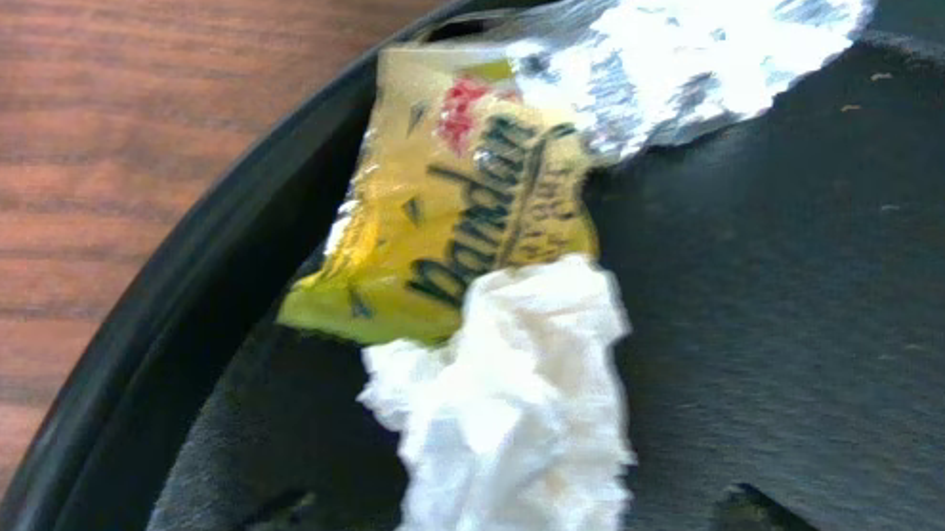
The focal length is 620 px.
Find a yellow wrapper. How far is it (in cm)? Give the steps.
Position in the image: (462, 207)
Edge pixels: (415, 336), (513, 90)
Apparent span = √((513 − 415)² + (336 − 90)²) = 265 px
Real span ≈ 4.8 cm
Distance = focal length × real span ÷ apparent span = 620 × 4.8 ÷ 265 = 11.2 cm
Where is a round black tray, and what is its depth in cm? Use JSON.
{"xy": [865, 253], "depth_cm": 15.3}
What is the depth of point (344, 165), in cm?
12.1
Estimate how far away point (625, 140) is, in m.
0.13
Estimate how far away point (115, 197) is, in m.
0.12
